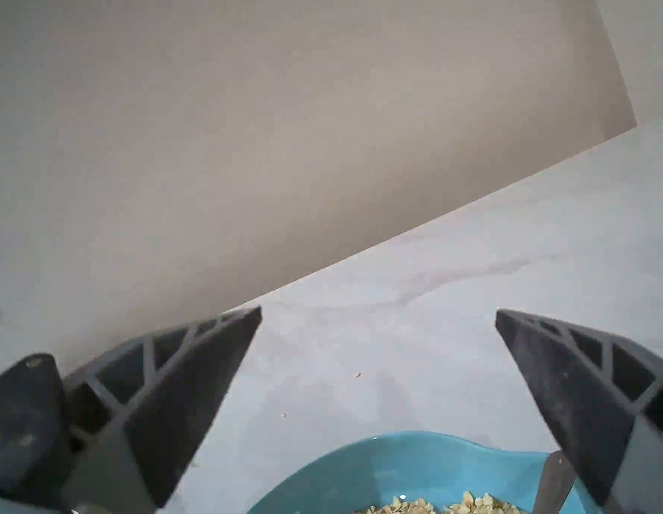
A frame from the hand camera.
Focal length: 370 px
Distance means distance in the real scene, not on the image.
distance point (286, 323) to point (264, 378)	153 mm
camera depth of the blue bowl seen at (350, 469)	245 mm
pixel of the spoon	(548, 495)
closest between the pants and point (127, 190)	pants not visible
